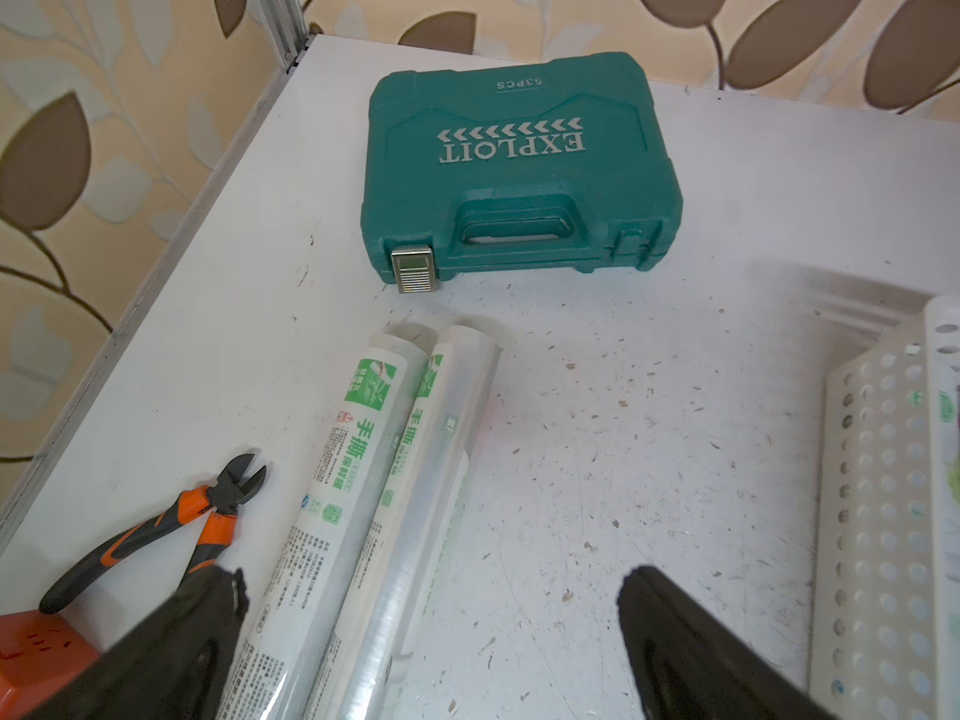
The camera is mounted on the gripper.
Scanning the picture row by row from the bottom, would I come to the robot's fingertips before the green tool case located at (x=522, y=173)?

Yes.

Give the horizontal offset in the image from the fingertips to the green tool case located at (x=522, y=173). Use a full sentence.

In the left-right direction, the green tool case is displaced from the claw by 72 millimetres to the right.

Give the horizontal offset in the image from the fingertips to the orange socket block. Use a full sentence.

In the left-right direction, the orange socket block is displaced from the claw by 240 millimetres to the left.

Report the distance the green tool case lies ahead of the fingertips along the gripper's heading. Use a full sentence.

Along the gripper's pointing direction, the green tool case lies ahead of the fingertips by 281 millimetres.

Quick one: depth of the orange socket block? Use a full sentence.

In this image, the depth of the orange socket block is roughly 224 millimetres.

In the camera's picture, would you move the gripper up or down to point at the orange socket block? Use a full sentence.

To be aimed dead at the orange socket block, I should move in my camera view down.

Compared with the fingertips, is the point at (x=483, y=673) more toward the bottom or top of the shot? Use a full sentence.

The point at (x=483, y=673) is nearer the bottom of the shot than the fingertips.

